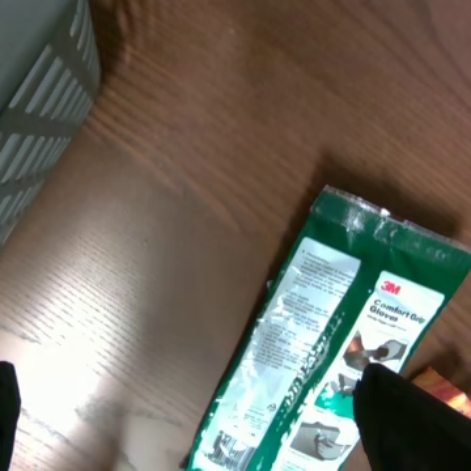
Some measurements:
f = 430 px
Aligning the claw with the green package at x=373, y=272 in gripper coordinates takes 6.0 in to the right and 4.1 in down.
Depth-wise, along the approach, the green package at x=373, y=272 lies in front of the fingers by 8.8 in.
